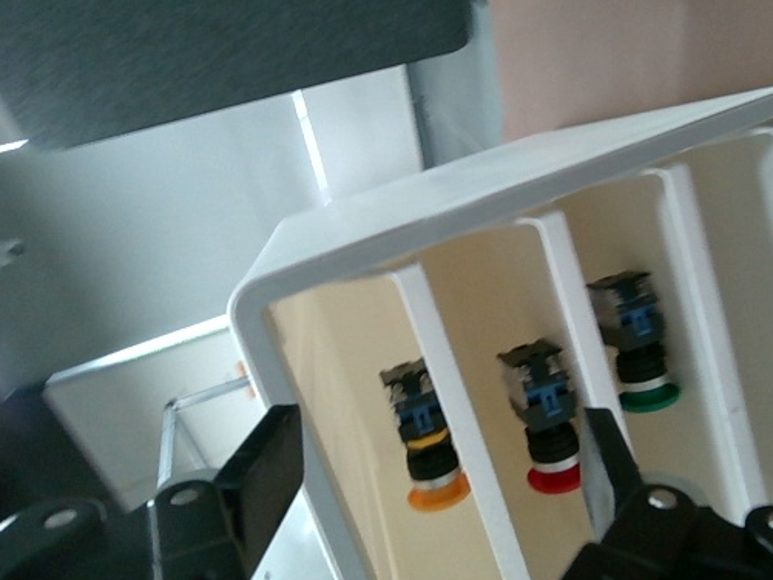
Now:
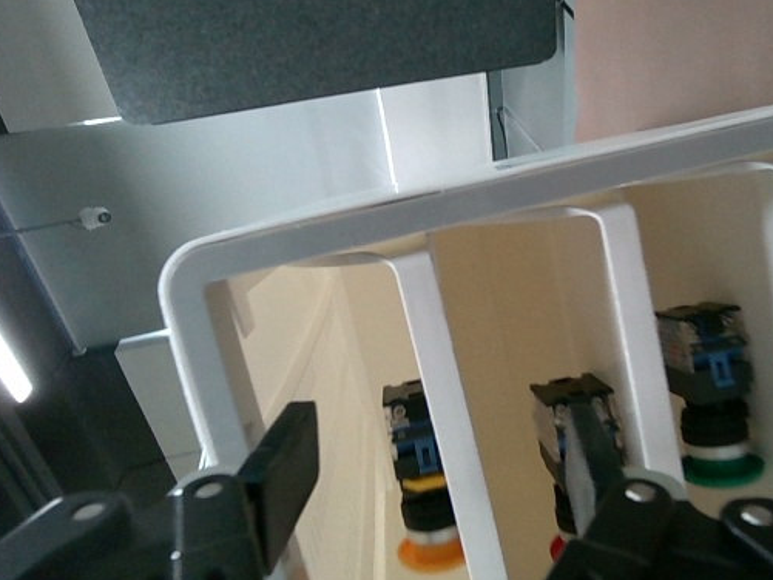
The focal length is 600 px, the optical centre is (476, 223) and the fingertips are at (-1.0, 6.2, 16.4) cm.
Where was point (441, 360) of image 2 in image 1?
[438, 344]
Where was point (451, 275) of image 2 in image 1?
[436, 279]
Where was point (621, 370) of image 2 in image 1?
[566, 334]
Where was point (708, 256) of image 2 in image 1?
[621, 237]
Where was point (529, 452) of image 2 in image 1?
[505, 406]
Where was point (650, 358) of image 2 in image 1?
[587, 322]
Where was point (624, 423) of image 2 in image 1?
[572, 373]
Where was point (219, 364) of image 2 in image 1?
[280, 371]
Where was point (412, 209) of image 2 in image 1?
[408, 234]
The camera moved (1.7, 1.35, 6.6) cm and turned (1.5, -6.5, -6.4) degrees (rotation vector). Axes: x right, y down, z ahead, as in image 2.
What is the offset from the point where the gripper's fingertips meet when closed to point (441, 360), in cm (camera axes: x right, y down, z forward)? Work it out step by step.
In image 1: (438, 344)
Lens distortion: small
Without the rotation = (438, 344) rotated by (-1.5, 6.5, 6.4) degrees = (492, 359)
Parallax in x = 492 - 441 = 51 px
Pixels from centre = 492 - 476 = 16 px
Depth = (focal length × move right - pixels from centre × move ahead) / parallax = (600 × 1.7 - 16 × 6.6) / 51 = (1020 - 105.6) / 51 = 914.4 / 51 = 17.9 cm
Right of the camera = (x - centre x) × depth / focal length = (441 - 476) × 17.9 / 600 = -1.0 cm
Down from the camera = (y - centre y) × depth / focal length = (360 - 223) × 17.9 / 600 = 4.1 cm
Offset = (right, down, depth) - fingertips = (-1.0, 4.1, 17.9) - (-1.0, 6.2, 16.4) = (0.0, -2.1, 1.5) cm
Would the fingertips close on that exact spot? no
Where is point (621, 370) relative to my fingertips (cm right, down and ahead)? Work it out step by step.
In image 1: (566, 334)
Lens distortion: small
Without the rotation = (566, 334) rotated by (-1.5, 6.5, 6.4) degrees = (623, 367)
Parallax in y = 367 - 370 = -3 px, too small to triangulate
Depth by eye ≈ 21.8 cm
Right of the camera = (x - centre x) × depth / focal length = (621 - 476) × 21.8 / 600 = 5.3 cm
Down from the camera = (y - centre y) × depth / focal length = (370 - 223) × 21.8 / 600 = 5.3 cm
Offset = (right, down, depth) - fingertips = (5.3, 5.3, 21.8) - (-1.0, 6.2, 16.4) = (6.3, -0.9, 5.4) cm
Would the fingertips close on that exact spot? no
